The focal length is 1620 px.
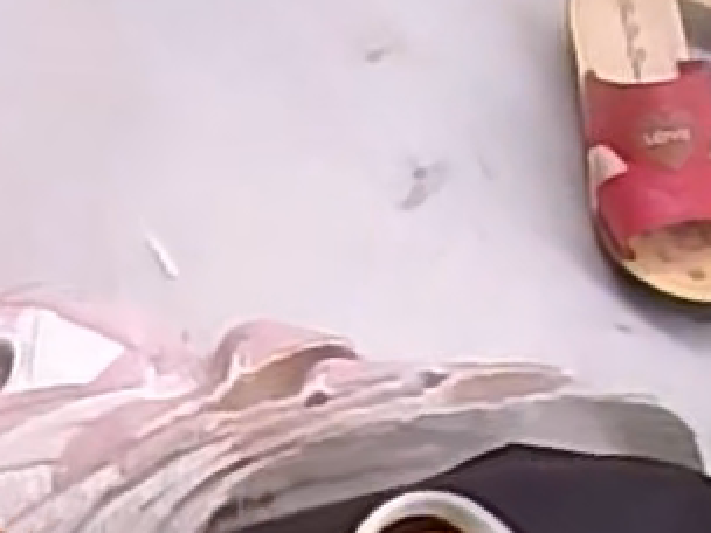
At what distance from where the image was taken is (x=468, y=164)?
2.948ft

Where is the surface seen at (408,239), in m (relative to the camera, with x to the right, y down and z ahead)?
(0.029, -0.015, 0.887)

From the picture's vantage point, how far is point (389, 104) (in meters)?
0.93

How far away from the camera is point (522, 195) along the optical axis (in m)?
0.88

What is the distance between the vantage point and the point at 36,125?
0.95 metres

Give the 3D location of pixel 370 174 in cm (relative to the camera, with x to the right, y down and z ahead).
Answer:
(0.9, -5.1, 90.7)

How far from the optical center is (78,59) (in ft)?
3.15

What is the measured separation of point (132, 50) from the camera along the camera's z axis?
961 mm

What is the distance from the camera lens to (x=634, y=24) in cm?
91.0

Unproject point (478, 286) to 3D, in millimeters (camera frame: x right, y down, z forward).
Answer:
(66, 11, 869)

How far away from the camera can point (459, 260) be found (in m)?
0.88

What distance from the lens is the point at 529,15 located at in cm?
94.4
